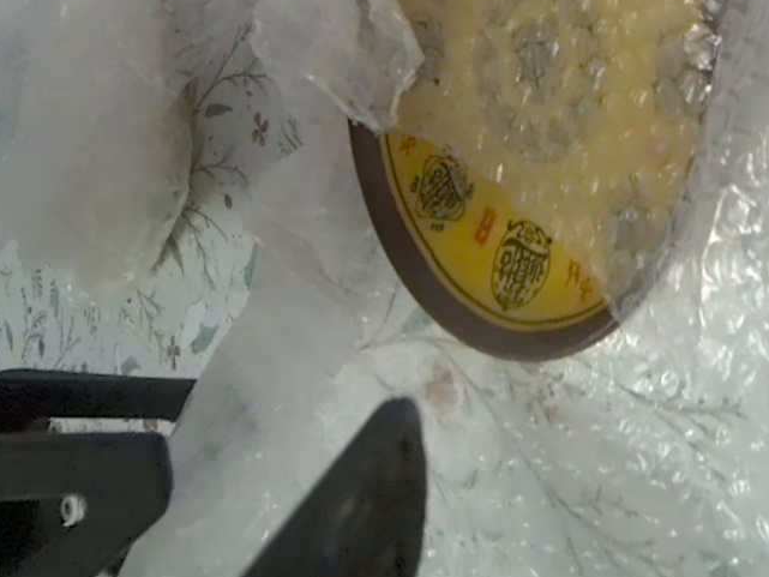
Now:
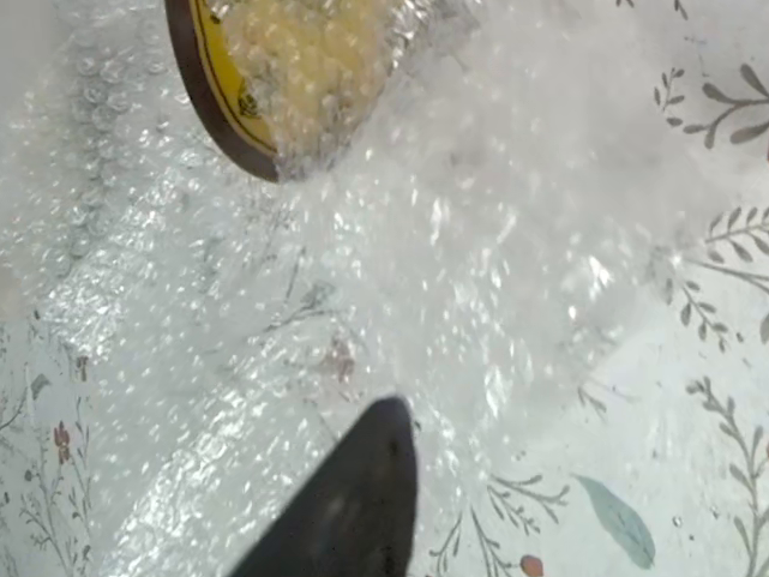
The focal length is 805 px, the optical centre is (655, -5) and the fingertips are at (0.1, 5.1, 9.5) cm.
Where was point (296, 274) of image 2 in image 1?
[398, 299]
